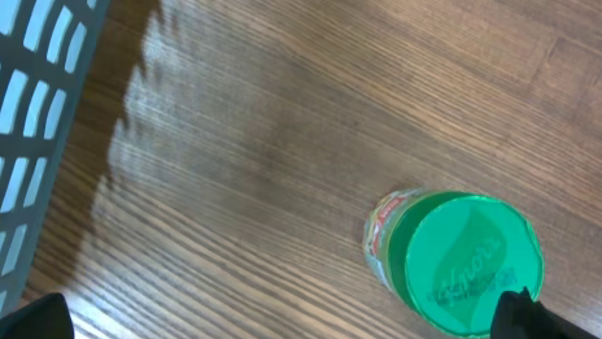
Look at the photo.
(1) For pixel (369, 24) and pixel (30, 117), how much farther from the camera is the first in inches? Return JSON.
Solution: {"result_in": 3.6}
(2) For this image, determine the depth of pixel (457, 212). Use inches. Return JSON.
Solution: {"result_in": 7.7}
(3) What depth does the camera see pixel (457, 305) at in inches? Return JSON.
Solution: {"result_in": 7.6}
(4) Which one is more distant from the lens: pixel (64, 335) or pixel (13, 186)? Return JSON.
Solution: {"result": "pixel (13, 186)"}
